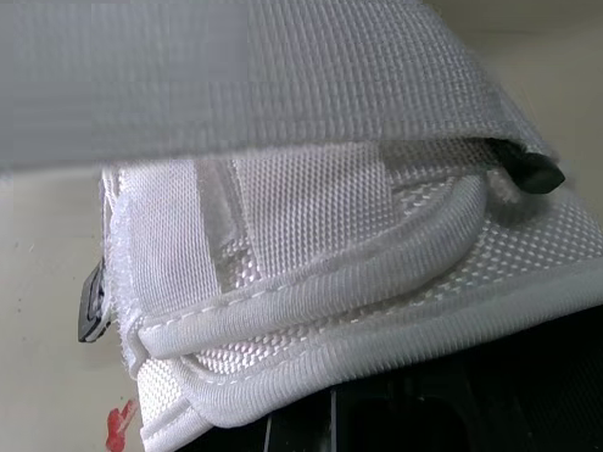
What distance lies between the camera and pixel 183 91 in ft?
0.21

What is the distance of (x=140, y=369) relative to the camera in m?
0.09

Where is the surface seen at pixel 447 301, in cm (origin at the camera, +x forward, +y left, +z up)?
(6.1, -1.9, -1.0)

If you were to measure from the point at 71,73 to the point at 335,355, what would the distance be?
0.05 m

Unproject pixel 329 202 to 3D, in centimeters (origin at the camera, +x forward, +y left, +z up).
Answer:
(6.5, -0.4, 0.3)

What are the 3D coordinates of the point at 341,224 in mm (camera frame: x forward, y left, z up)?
(64, -5, 0)

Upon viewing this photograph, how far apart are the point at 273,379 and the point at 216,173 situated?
0.03 metres

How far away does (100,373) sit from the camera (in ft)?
0.51

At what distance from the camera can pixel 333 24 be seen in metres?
0.07

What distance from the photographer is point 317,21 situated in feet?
0.21

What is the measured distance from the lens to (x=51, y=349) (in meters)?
0.17

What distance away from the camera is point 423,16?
7.1 cm

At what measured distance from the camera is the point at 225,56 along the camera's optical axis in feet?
0.22

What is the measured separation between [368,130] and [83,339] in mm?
134

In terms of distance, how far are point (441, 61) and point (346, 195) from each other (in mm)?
25

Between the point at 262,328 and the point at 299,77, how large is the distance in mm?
34

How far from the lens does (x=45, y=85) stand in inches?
2.41

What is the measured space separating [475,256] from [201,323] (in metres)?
0.04
